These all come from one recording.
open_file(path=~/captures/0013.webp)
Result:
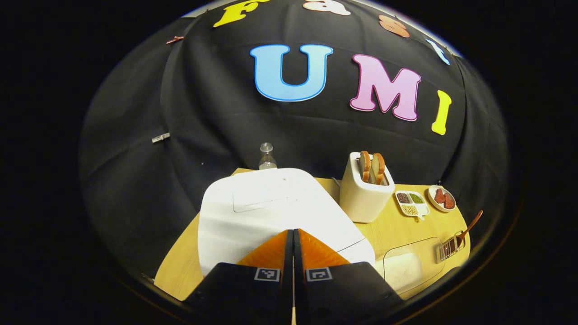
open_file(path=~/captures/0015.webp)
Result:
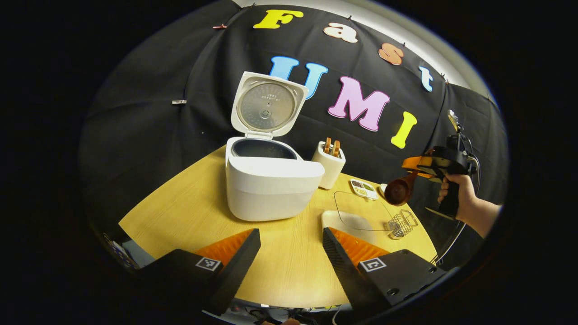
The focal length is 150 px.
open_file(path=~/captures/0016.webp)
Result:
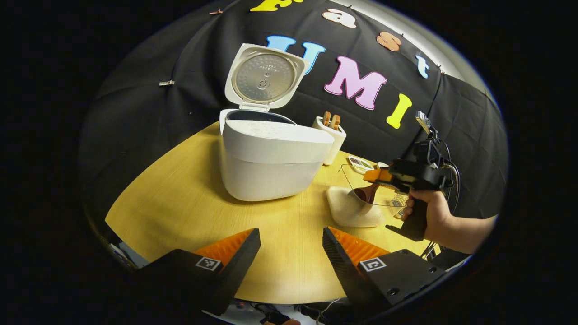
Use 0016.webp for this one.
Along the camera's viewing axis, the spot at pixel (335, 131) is 48.6 cm out.
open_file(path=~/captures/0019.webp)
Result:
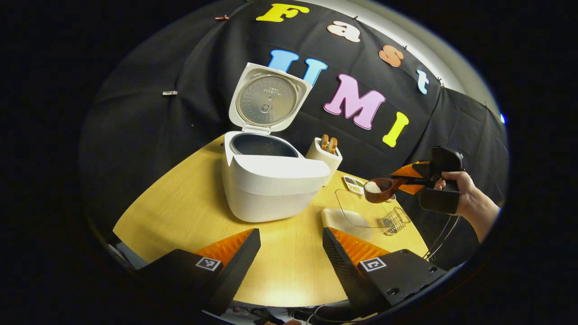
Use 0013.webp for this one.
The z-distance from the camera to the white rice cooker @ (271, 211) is 20.9 cm.
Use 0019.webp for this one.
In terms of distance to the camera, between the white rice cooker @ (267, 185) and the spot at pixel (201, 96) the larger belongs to the spot at pixel (201, 96).
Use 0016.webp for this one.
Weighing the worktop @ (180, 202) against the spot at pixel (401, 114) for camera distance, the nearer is the worktop @ (180, 202).
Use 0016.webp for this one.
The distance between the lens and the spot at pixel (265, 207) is 31.1 cm.
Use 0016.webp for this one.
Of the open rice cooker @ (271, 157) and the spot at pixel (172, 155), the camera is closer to the open rice cooker @ (271, 157).
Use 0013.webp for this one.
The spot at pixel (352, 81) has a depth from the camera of 42.6 cm.
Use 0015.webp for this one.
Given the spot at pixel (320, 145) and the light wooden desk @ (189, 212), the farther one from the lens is the spot at pixel (320, 145).
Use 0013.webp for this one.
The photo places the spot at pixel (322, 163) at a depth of 60.3 cm.
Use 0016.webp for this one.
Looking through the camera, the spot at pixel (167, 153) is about 33.3 cm away.
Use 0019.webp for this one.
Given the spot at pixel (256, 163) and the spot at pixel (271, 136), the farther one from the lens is the spot at pixel (271, 136).
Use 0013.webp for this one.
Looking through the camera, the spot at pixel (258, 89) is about 47.0 cm away.
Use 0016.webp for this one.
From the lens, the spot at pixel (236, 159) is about 21.8 cm away.
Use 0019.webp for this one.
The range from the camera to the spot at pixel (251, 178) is 23.0 cm.
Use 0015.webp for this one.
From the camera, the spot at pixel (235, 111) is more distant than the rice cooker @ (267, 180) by 15.3 cm.
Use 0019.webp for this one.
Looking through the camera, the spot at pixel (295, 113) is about 48.5 cm away.
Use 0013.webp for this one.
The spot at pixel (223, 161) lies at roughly 63.7 cm from the camera.
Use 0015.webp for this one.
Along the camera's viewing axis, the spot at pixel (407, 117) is 65.9 cm out.
